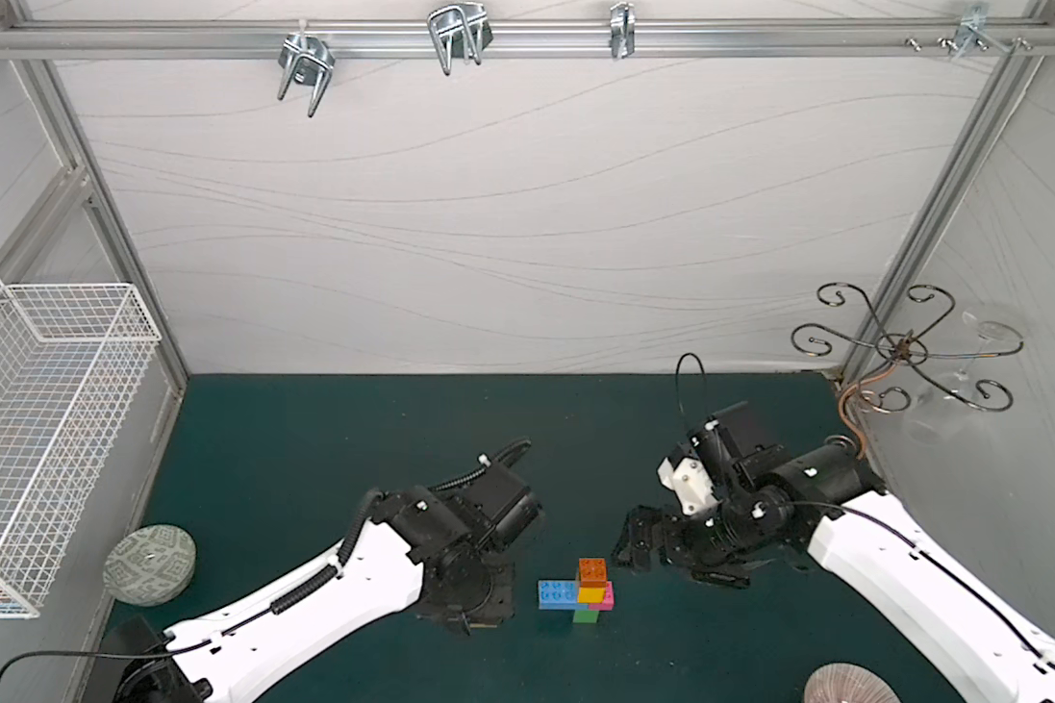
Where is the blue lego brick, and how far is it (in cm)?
(549, 594), 90.7 cm
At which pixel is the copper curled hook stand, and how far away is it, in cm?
(916, 343), 83.0 cm
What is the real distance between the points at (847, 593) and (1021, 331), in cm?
49.7
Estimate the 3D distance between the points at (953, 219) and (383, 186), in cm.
81.4
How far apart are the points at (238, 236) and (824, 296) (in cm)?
82.7
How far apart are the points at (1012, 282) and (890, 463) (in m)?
0.365
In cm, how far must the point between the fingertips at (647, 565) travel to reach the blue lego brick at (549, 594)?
16.1
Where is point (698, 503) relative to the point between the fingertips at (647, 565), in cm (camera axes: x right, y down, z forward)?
3.7, -7.7, -7.0
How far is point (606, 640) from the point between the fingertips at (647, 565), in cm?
18.2
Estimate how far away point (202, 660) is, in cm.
44.8
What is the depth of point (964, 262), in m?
0.994
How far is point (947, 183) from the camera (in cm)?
97.4
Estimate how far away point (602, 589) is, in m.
0.871
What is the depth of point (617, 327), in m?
1.208
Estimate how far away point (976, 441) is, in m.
0.932
